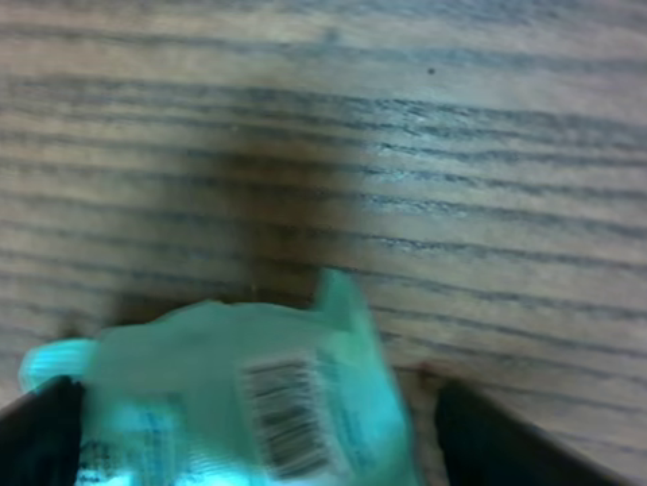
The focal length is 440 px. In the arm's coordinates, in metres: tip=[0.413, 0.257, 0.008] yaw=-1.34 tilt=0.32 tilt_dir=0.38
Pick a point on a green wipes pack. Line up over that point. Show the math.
Green wipes pack: pixel (241, 397)
Where the gripper would land: (268, 401)
Gap right in the image ~ -0.005 m
Gap up in the image ~ 0.006 m
Image right, in the arm's axes = (cos(yaw), sin(yaw)) = (cos(-1.34), sin(-1.34)) = (0.229, -0.973)
Image up, in the arm's axes = (-sin(yaw), cos(yaw)) = (0.973, 0.229)
Move = gap right * image right + gap up * image up = -0.005 * (0.229, -0.973) + 0.006 * (0.973, 0.229) = (0.005, 0.006) m
Target = tip + move = (0.413, 0.257) + (0.005, 0.006) = (0.418, 0.263) m
Distance to move = sqrt(0.005**2 + 0.006**2) = 0.008 m
Lined up already (within 0.02 m)? 0.008 < 0.02, so yes
